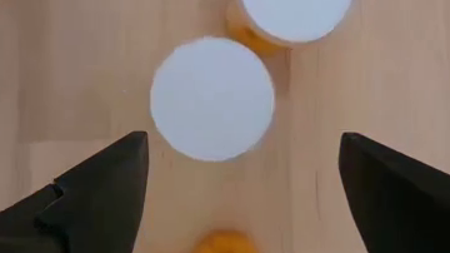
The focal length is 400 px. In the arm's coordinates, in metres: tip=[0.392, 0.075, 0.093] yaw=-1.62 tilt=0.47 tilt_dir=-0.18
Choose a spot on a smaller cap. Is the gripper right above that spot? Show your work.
Smaller cap: at (211, 93)
Spot straight below the gripper: (234, 139)
Offset right in the image ≈ -0.009 m
Offset up in the image ≈ 0.017 m
Image right, in the arm's axes = (cos(yaw), sin(yaw)) = (cos(-1.62), sin(-1.62)) = (-0.049, -0.999)
Image up, in the arm's axes = (-sin(yaw), cos(yaw)) = (0.999, -0.049)
Move = offset right × image right + offset up × image up = -0.009 × (-0.049, -0.999) + 0.017 × (0.999, -0.049) = (0.017, 0.008) m
Target = tip + move = (0.392, 0.075) + (0.017, 0.008) = (0.409, 0.083) m
Distance to move = √(0.017² + 0.008²) = 0.019 m
Lined up (within 0.02 m)? 0.019 < 0.02, so yes
